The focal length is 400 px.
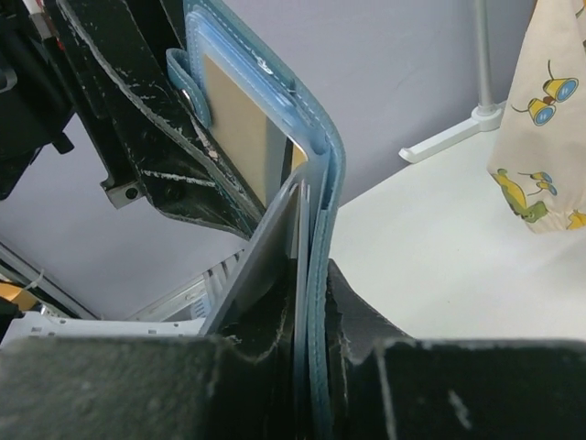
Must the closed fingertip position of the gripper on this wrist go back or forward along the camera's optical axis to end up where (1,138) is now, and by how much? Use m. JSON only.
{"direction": "forward", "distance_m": 0.091}

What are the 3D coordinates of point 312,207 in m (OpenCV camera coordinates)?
(0.005, -0.003, 0.101)

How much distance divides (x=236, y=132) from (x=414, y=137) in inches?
27.64

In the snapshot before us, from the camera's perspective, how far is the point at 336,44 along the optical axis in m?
0.634

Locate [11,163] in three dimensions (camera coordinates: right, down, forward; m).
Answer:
(-0.175, -0.035, 0.255)

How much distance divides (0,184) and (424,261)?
51.0 cm

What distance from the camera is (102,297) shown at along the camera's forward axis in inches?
28.96

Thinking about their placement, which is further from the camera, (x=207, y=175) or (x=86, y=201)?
(x=86, y=201)

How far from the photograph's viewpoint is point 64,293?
2.290 ft

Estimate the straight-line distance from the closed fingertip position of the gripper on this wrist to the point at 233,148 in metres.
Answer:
0.053

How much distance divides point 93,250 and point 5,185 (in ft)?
1.470

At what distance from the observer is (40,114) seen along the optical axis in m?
0.237

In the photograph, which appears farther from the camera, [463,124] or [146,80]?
[463,124]

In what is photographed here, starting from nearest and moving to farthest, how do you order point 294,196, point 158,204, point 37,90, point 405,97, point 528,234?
point 294,196 → point 158,204 → point 37,90 → point 528,234 → point 405,97

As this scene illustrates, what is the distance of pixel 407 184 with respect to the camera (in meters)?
0.722

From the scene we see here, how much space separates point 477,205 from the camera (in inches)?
24.38

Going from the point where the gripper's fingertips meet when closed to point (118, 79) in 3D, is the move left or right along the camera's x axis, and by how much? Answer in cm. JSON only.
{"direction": "left", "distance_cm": 7.5}

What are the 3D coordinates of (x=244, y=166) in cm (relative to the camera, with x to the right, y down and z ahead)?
(-1.8, -2.0, 15.3)

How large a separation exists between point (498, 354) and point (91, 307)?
2.677ft

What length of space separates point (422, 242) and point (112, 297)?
562mm

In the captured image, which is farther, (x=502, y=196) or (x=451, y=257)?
(x=502, y=196)

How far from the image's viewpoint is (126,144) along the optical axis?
7.16 inches

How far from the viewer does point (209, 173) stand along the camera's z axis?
0.169 m

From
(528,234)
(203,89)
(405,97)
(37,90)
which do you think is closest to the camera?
(203,89)

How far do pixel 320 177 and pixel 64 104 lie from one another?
214 millimetres

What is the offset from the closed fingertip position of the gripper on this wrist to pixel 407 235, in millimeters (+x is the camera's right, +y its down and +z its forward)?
(181, 7, 487)

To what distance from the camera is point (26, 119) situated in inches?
9.25
